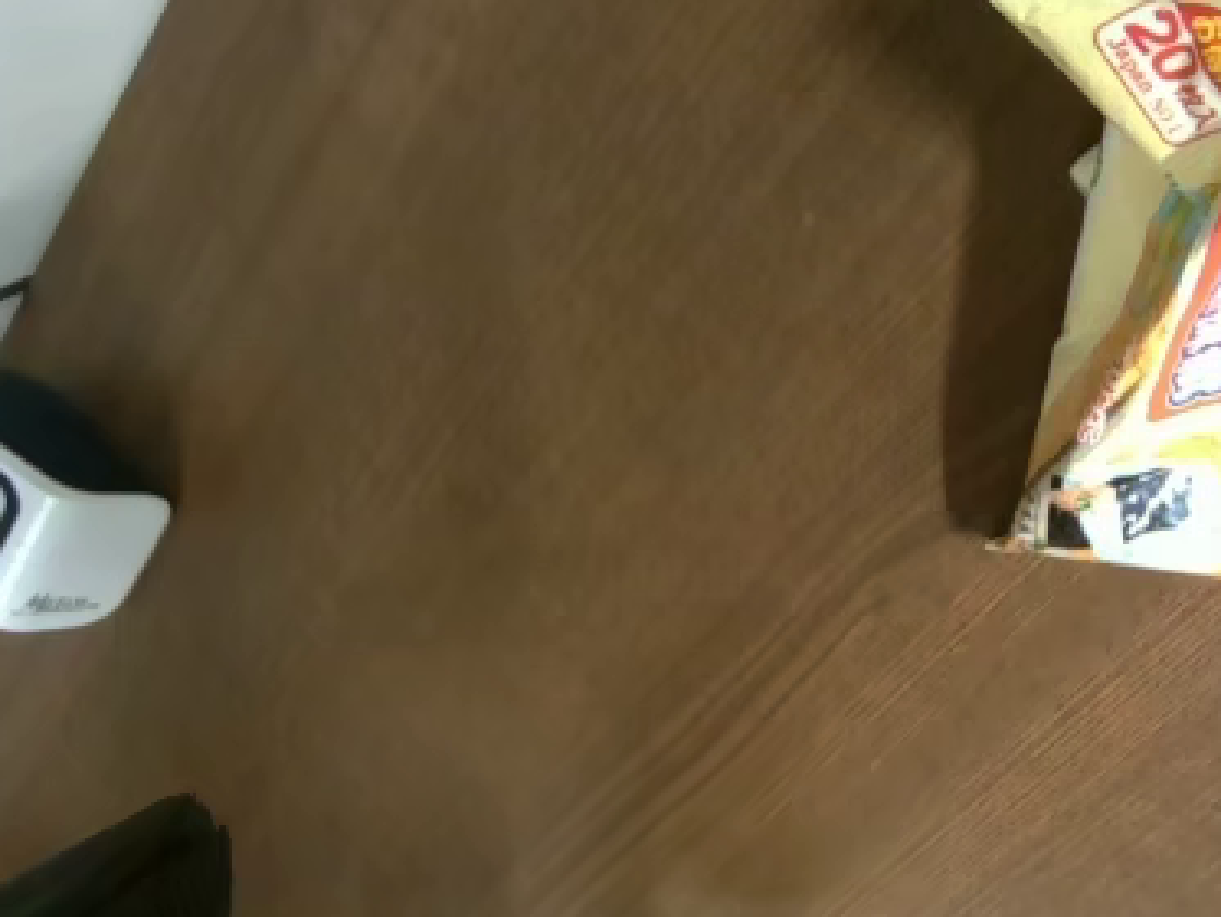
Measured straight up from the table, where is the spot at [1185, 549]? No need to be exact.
Its height is 32 mm.
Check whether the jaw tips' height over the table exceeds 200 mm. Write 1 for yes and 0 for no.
1.
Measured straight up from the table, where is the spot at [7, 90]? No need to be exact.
Its height is 50 mm.
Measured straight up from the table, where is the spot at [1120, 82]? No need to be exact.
Its height is 87 mm.
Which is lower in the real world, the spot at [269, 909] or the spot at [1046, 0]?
The spot at [269, 909] is lower.
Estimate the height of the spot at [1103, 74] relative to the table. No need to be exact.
It's 87 mm up.
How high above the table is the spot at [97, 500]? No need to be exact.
Its height is 42 mm.
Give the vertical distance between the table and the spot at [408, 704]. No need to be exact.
Its height is 0 mm.
